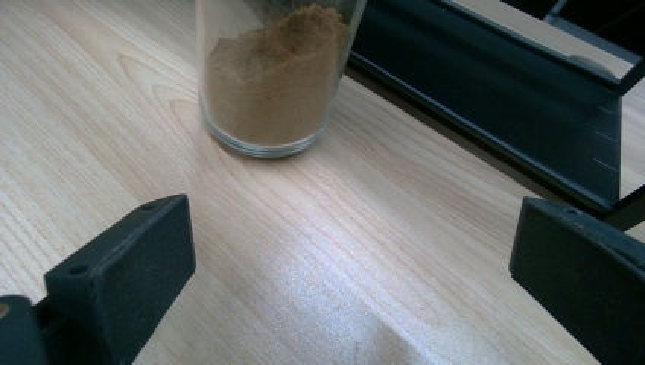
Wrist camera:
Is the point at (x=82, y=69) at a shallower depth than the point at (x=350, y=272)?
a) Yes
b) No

b

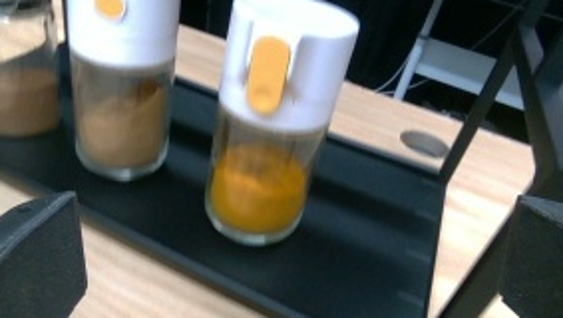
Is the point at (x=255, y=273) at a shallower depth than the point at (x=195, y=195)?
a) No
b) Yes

b

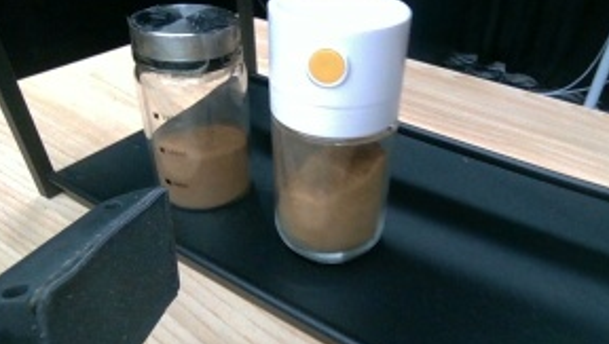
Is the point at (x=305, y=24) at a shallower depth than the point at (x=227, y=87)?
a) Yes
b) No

a

